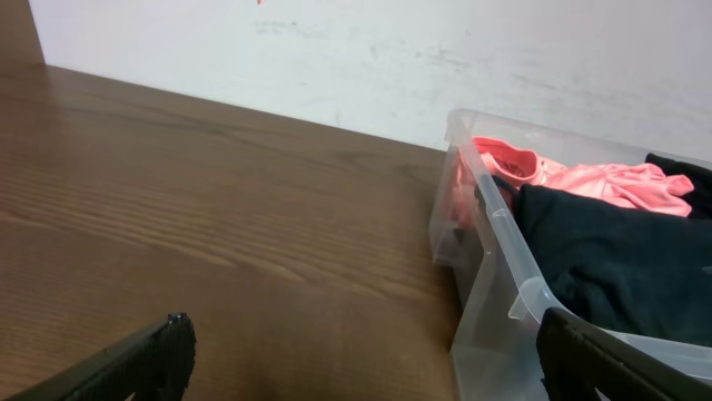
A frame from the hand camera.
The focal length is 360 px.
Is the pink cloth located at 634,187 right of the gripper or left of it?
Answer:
Right!
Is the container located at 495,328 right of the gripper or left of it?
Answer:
Right!
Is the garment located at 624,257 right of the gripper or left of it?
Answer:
Right!
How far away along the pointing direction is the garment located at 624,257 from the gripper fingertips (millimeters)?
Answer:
The garment located at 624,257 is 105 millimeters ahead.
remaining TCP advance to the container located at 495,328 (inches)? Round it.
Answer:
That'd be 4 inches.
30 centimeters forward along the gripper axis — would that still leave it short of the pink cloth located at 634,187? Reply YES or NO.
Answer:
NO
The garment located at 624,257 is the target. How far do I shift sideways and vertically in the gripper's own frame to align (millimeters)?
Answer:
It's 158 millimeters right and 51 millimeters down in the gripper's frame.
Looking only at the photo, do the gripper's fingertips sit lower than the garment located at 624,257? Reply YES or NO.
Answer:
YES.
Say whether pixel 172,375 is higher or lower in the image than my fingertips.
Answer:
In the image, pixel 172,375 appears lower than the fingertips.
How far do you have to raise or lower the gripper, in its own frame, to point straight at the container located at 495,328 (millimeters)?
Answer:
You'd move 100 millimeters down.
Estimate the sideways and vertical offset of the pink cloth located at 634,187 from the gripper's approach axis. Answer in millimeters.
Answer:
Move 243 millimeters right and 55 millimeters down.
